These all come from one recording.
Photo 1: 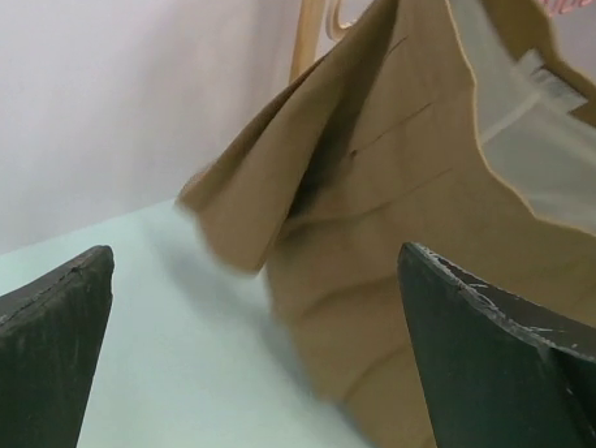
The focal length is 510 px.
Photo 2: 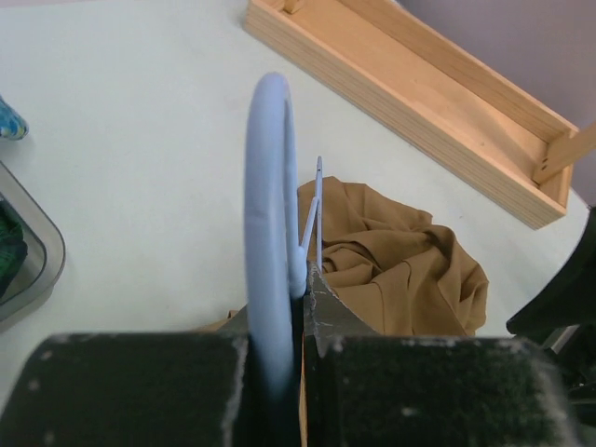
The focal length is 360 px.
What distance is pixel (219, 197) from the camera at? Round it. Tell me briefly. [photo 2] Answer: Somewhere near 44 cm.
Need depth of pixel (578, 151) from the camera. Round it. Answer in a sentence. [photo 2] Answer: I'd estimate 57 cm.
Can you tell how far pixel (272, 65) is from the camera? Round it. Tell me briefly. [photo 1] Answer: About 81 cm.
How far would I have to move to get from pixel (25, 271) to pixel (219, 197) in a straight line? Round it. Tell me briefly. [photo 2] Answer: Estimated: 21 cm.
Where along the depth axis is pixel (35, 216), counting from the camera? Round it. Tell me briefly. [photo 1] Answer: Around 70 cm.
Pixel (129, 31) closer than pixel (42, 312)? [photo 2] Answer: no
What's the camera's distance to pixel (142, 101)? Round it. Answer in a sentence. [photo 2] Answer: Its depth is about 47 cm.
